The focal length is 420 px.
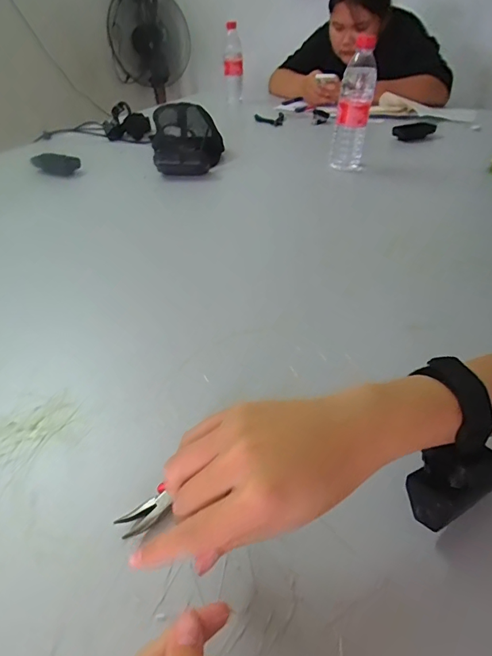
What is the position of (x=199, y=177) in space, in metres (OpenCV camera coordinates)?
(-0.098, -0.317, 0.891)

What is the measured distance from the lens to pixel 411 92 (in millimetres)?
1291

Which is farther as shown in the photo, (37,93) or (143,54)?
(143,54)

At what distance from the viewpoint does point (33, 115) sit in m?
2.02

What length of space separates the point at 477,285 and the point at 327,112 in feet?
2.25

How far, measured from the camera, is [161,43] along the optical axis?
7.245 feet

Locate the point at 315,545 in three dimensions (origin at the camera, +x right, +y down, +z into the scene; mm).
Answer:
(46, 144, 279)

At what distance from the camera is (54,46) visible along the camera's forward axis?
1846mm

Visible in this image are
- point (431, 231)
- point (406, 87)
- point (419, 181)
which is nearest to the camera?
point (419, 181)

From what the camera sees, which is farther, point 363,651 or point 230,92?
point 230,92

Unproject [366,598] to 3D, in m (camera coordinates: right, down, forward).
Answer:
(0.073, 0.164, 0.256)

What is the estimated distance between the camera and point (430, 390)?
0.26m

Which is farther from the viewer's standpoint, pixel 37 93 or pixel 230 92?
pixel 37 93

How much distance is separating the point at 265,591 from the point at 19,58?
231.5 centimetres

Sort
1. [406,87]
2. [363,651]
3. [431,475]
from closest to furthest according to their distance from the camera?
1. [363,651]
2. [431,475]
3. [406,87]

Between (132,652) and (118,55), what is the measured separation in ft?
8.81

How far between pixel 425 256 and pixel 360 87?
0.44 m

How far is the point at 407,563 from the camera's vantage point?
27.0 centimetres

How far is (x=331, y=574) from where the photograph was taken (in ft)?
0.87

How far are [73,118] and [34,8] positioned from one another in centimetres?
43.1

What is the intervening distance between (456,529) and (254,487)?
0.17m

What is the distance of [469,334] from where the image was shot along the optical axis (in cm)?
122.1

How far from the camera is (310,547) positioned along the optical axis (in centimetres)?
27.8
